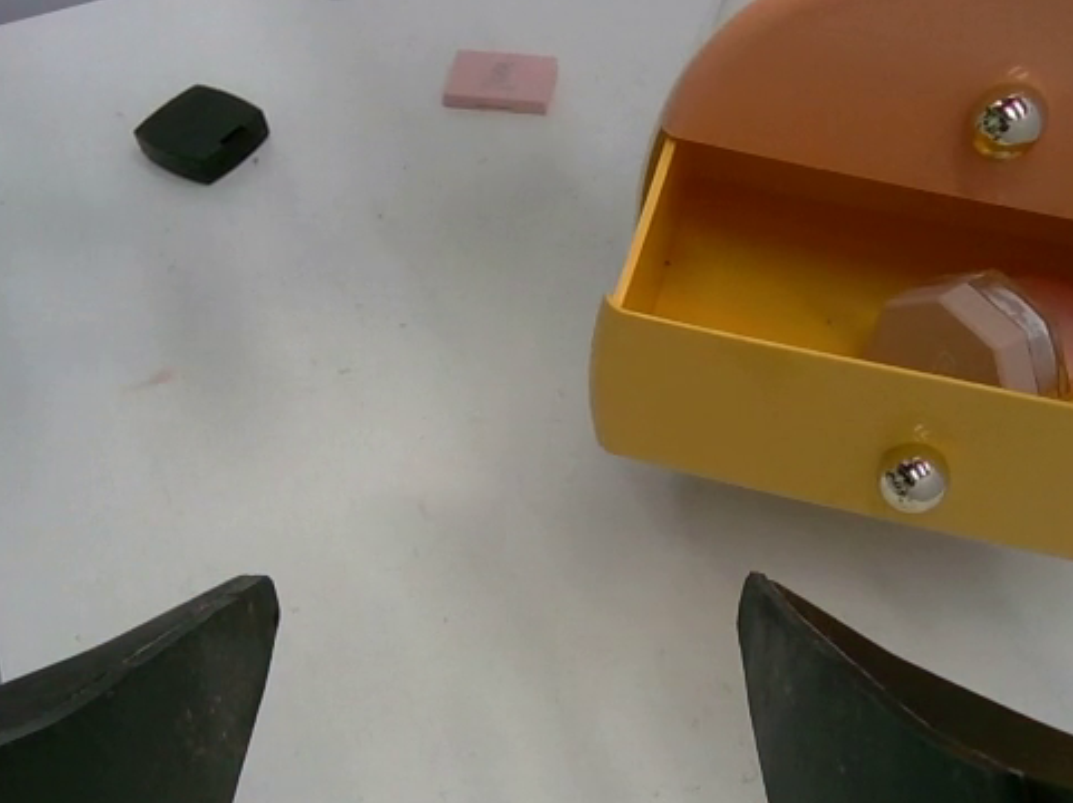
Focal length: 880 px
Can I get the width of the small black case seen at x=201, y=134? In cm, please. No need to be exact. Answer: Around 7 centimetres across.
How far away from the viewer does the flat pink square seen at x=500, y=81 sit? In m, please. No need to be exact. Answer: It's 0.61 metres away.
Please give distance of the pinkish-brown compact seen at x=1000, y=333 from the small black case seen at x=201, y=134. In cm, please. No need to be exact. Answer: Approximately 51 centimetres.
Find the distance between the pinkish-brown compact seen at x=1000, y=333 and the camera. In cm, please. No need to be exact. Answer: Somewhere near 29 centimetres.
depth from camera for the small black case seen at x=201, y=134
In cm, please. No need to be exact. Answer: 57 centimetres.
